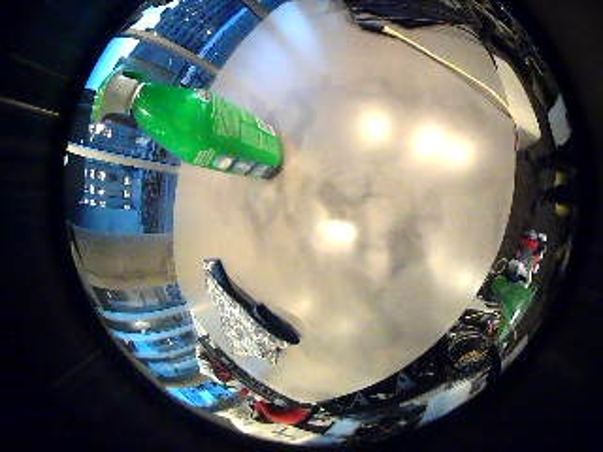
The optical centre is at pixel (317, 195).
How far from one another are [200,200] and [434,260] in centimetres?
52.7

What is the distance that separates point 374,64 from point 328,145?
16.0 centimetres

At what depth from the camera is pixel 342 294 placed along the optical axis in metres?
0.157

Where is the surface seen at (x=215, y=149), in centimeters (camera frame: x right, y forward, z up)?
(-10.3, 11.6, 3.8)

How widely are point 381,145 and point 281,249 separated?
0.199 metres

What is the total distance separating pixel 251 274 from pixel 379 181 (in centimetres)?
26.8

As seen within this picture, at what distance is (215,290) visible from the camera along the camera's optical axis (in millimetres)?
224

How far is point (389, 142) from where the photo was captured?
154 mm

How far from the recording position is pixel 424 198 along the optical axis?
13.3 centimetres

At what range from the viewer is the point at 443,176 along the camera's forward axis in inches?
4.95

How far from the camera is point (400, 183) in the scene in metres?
0.146

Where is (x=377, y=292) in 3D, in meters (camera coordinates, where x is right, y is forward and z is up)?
(0.070, 0.140, -0.127)

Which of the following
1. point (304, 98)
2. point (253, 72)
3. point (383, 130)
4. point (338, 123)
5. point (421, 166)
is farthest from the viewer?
point (253, 72)

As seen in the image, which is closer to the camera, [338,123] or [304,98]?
[338,123]

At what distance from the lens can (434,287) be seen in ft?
0.372

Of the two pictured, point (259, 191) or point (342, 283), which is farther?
point (259, 191)

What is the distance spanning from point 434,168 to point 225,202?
0.368 m

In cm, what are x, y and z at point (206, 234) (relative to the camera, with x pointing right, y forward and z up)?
(-30.9, 30.6, -12.3)

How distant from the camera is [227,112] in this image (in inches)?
5.04

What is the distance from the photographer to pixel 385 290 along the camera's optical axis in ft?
0.449

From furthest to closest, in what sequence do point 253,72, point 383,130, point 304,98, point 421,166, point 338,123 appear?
point 253,72 → point 304,98 → point 338,123 → point 383,130 → point 421,166

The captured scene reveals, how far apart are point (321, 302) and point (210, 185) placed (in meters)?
0.369
